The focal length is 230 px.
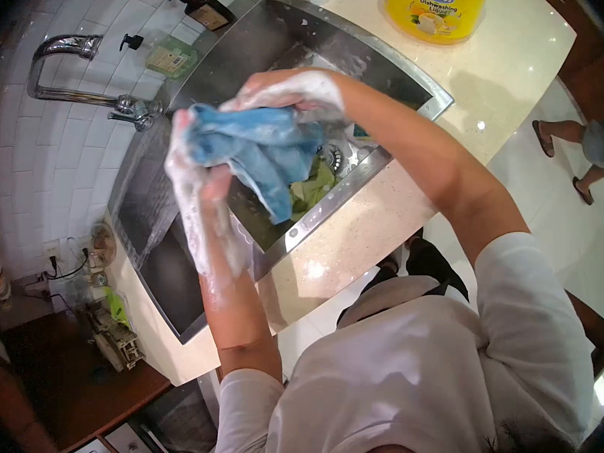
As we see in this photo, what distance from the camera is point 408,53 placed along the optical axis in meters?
0.255

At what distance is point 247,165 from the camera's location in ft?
0.939

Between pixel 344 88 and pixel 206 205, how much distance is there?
19.7 centimetres

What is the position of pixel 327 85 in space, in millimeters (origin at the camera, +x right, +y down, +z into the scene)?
(26, -141, 201)

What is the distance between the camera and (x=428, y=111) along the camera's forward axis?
0.259 meters

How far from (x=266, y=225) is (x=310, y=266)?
8.04 inches

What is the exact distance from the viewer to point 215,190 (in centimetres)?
25.4

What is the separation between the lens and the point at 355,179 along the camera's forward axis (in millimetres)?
314

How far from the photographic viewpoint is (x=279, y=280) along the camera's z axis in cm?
37.7

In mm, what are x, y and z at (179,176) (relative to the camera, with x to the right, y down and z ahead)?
(-133, -54, 225)

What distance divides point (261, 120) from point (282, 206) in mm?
146

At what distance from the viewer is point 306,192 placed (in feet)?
1.602

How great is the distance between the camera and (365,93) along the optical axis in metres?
0.197

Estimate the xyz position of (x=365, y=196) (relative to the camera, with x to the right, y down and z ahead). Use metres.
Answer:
(0.087, -0.042, 0.313)

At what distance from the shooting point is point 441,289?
33.2 centimetres

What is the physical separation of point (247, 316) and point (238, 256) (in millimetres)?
80
